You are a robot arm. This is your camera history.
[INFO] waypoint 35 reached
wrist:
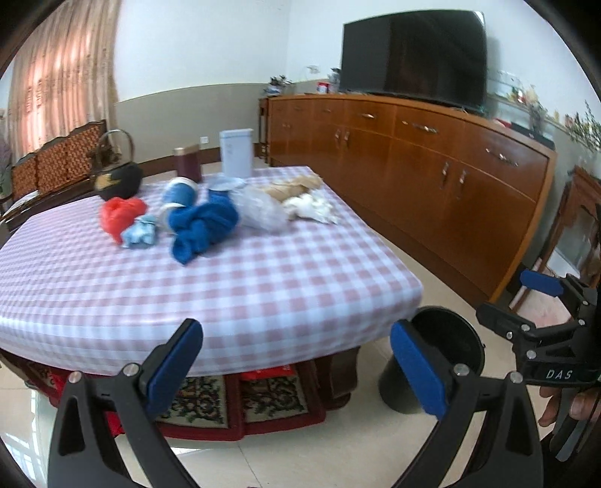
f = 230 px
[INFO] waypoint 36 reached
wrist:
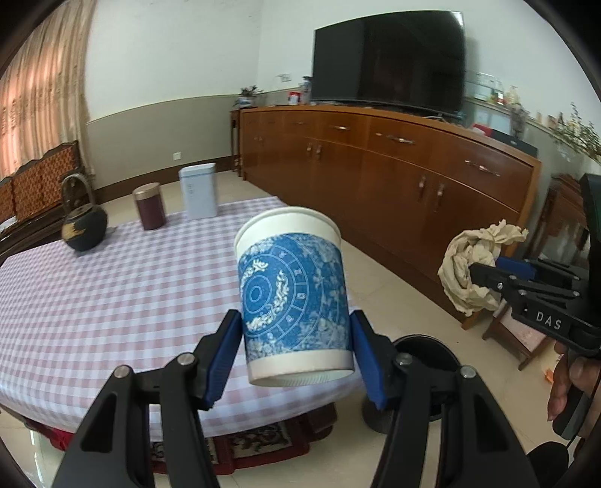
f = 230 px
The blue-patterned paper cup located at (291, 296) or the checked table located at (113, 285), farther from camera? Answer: the checked table
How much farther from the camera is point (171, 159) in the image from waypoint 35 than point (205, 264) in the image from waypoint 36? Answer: 186.2 cm
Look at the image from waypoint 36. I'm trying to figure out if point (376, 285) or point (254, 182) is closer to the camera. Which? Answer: point (376, 285)
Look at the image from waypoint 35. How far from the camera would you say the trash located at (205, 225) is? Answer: 27.8 cm
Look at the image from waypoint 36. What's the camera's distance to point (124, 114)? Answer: 159.1 cm
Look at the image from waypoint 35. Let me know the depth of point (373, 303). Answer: 23.8 cm
